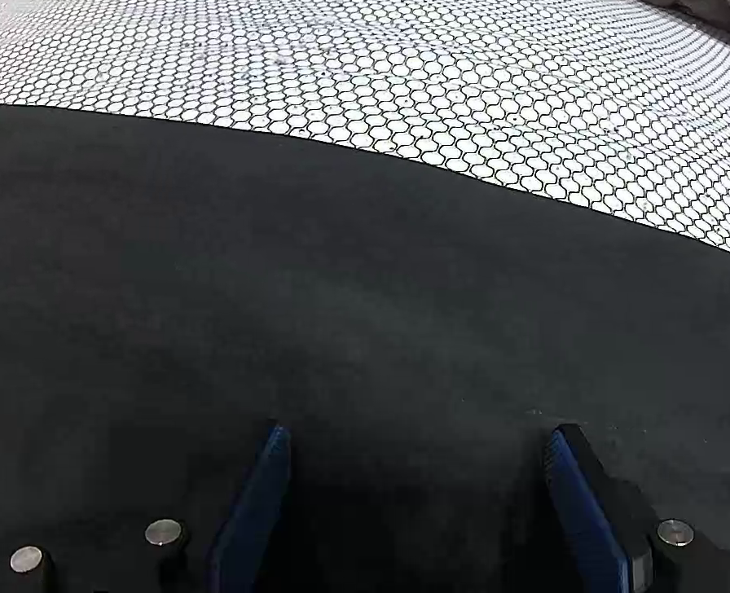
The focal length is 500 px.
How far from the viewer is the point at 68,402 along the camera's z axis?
0.120m

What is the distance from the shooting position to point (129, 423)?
0.118m

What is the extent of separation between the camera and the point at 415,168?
0.176m

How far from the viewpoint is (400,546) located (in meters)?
0.107

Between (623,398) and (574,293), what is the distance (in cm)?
3.8

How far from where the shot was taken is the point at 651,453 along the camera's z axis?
0.398 feet

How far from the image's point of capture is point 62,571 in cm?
6.6

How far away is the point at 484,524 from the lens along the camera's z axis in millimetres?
111

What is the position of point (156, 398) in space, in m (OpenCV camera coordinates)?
(-0.055, 0.027, 0.123)

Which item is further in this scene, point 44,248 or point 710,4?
point 710,4

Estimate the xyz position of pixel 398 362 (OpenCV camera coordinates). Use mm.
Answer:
(9, 18, 135)

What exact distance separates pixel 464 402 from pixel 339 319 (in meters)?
0.042

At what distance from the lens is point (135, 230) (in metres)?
0.155

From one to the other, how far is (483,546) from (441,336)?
0.194 feet

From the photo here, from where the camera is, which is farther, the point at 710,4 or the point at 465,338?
the point at 710,4

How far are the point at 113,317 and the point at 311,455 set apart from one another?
0.237 ft

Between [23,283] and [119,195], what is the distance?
47 millimetres

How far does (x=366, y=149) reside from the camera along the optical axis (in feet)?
0.593

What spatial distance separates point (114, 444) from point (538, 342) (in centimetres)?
12.1

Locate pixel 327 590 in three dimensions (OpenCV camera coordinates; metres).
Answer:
(-0.009, 0.066, 0.100)

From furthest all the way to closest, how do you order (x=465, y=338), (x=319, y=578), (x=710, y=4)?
(x=710, y=4) → (x=465, y=338) → (x=319, y=578)

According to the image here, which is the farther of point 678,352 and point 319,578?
point 678,352

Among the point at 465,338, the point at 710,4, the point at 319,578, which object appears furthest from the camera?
the point at 710,4
